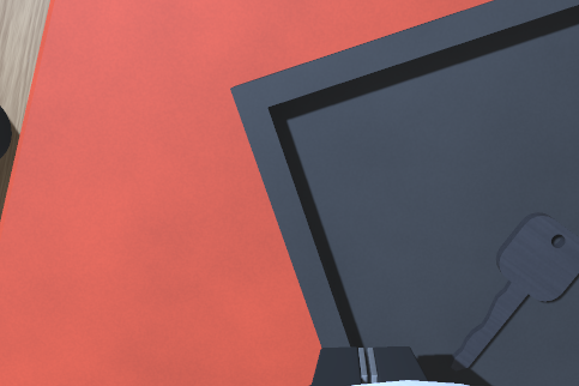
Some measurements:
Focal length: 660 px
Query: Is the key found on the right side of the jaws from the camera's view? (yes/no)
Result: Yes
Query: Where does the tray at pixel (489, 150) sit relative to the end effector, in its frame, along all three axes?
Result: Right: 3.6 cm, then up: 4.9 cm, then forward: 2.9 cm
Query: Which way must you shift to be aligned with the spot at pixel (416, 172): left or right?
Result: Right
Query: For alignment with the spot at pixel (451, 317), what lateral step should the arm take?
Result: Right: 2.7 cm
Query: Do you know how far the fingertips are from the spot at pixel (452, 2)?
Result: 9.9 cm
